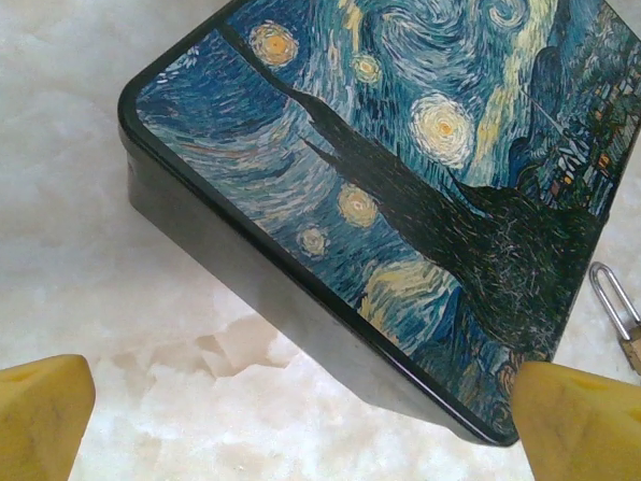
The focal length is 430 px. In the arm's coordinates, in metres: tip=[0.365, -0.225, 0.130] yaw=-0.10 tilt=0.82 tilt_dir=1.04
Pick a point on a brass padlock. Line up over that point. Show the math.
Brass padlock: pixel (635, 340)
Spot straight below the gripper: (200, 362)
Gap right in the picture ~ 0.298 m
Gap up in the picture ~ 0.011 m
Picture right, in the arm's axes = (cos(yaw), sin(yaw)) = (cos(-0.10), sin(-0.10)) = (0.995, -0.100)
Picture up, in the arm's axes = (-sin(yaw), cos(yaw)) = (0.100, 0.995)
Move = gap right * picture right + gap up * picture up = 0.298 * (0.995, -0.100) + 0.011 * (0.100, 0.995) = (0.298, -0.019) m
Target = tip + move = (0.365, -0.225) + (0.298, -0.019) = (0.663, -0.244) m
Length of the move = sqrt(0.298**2 + (-0.019)**2) = 0.299 m
Lined up before the move (within 0.02 m)? 0.299 >= 0.02, so no
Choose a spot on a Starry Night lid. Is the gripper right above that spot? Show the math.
Starry Night lid: pixel (415, 126)
Spot straight below the gripper: (200, 362)
Gap right in the picture ~ 0.058 m
Gap up in the picture ~ 0.088 m
Picture right, in the arm's axes = (cos(yaw), sin(yaw)) = (cos(-0.10), sin(-0.10)) = (0.995, -0.100)
Picture up, in the arm's axes = (-sin(yaw), cos(yaw)) = (0.100, 0.995)
Move = gap right * picture right + gap up * picture up = 0.058 * (0.995, -0.100) + 0.088 * (0.100, 0.995) = (0.067, 0.082) m
Target = tip + move = (0.365, -0.225) + (0.067, 0.082) = (0.432, -0.143) m
Length of the move = sqrt(0.067**2 + 0.082**2) = 0.106 m
Lined up (within 0.02 m)? 0.106 >= 0.02, so no
